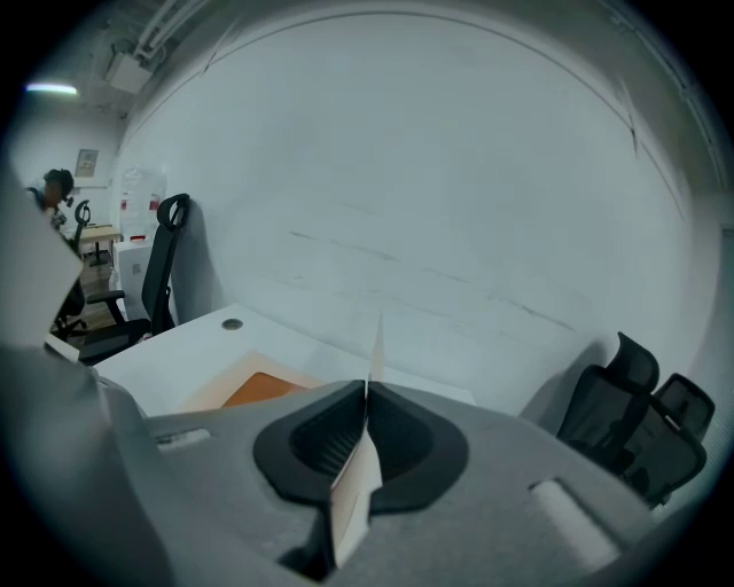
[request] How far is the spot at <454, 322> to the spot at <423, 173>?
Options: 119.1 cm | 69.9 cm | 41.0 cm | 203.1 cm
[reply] 41.0 cm
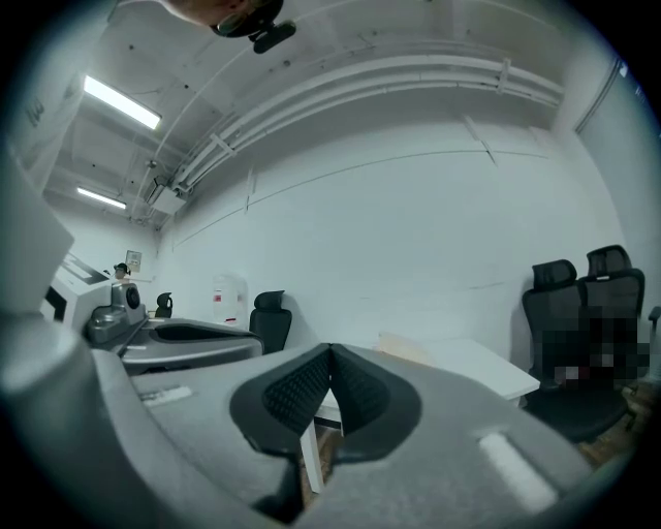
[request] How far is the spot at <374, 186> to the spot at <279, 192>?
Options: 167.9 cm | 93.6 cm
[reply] 93.6 cm
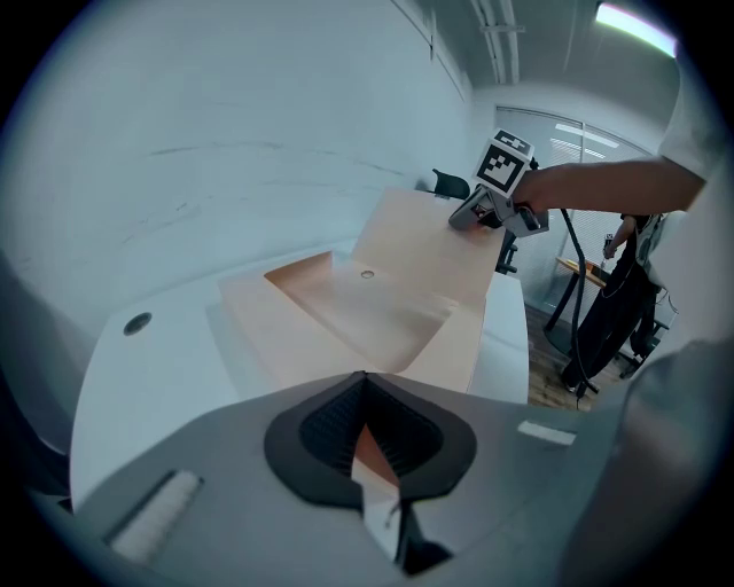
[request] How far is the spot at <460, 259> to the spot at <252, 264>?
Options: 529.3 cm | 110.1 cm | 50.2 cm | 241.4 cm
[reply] 50.2 cm
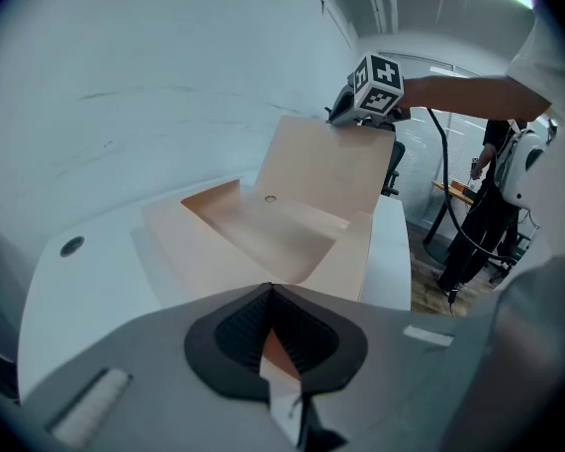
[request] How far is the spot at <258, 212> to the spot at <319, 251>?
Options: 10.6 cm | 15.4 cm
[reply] 15.4 cm
